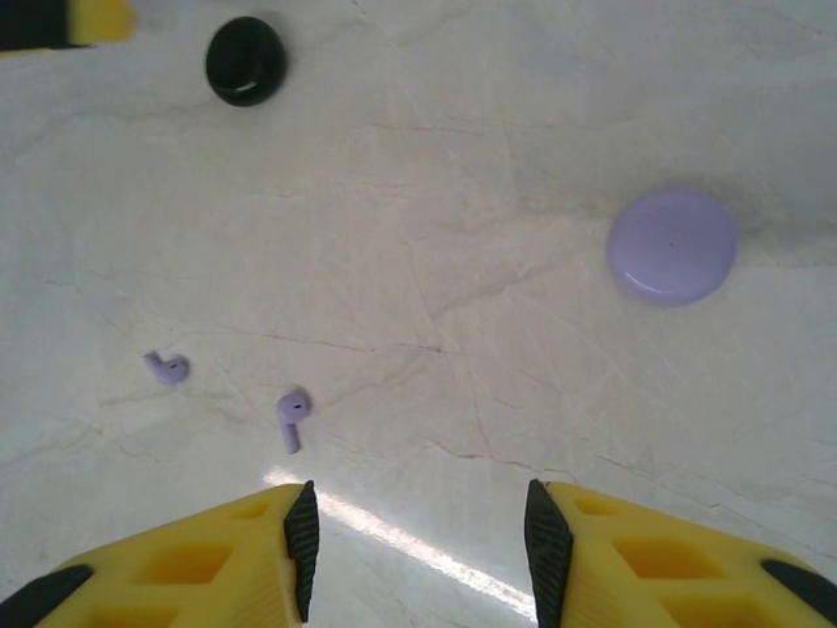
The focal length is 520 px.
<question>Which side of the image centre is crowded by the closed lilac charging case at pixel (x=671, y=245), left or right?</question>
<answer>Right</answer>
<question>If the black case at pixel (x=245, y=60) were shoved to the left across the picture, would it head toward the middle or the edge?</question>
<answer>The edge</answer>
